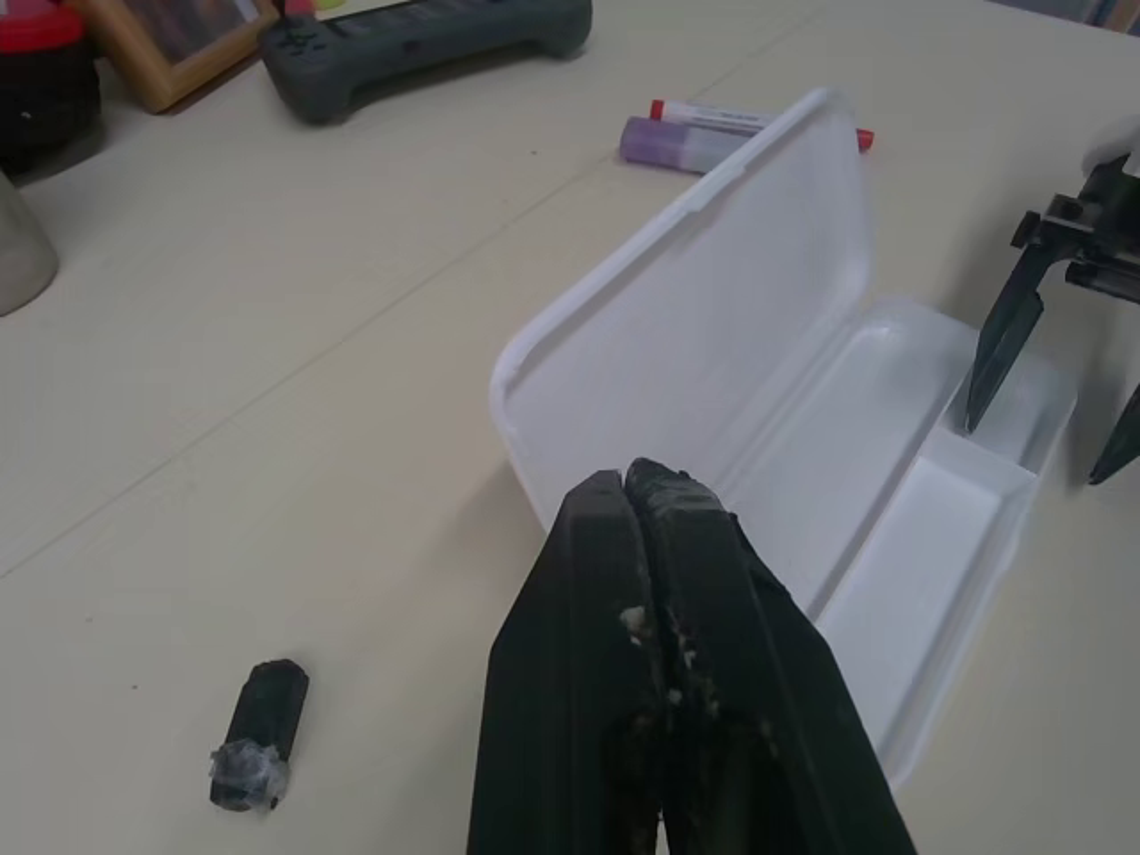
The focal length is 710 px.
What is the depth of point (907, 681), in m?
0.21
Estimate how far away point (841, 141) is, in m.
0.28
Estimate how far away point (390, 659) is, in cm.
21.8
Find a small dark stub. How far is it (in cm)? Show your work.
Position in the image: (259, 731)
Opposite edges: (241, 811), (271, 661)
Size in the image = sqrt((271 - 241)^2 + (811 - 661)^2) = 153 px
Real size: about 3.9 cm
Distance = focal length * real size / size in the image = 710 * 3.9 / 153 = 18.1 cm
